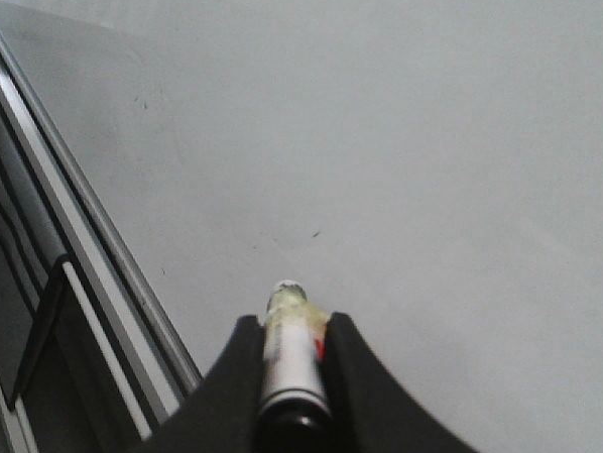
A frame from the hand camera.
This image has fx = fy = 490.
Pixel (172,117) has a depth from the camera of 39.4 centimetres.
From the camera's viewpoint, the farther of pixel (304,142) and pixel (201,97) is pixel (201,97).
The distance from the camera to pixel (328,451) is 8.9 centimetres.
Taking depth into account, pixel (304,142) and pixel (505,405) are 17.5 centimetres apart.
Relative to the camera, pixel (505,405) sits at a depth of 22.1 centimetres.
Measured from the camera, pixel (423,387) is 24.9 centimetres away.
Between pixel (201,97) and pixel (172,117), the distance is 3.9 centimetres.
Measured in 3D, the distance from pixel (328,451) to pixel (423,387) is 17.4 centimetres.
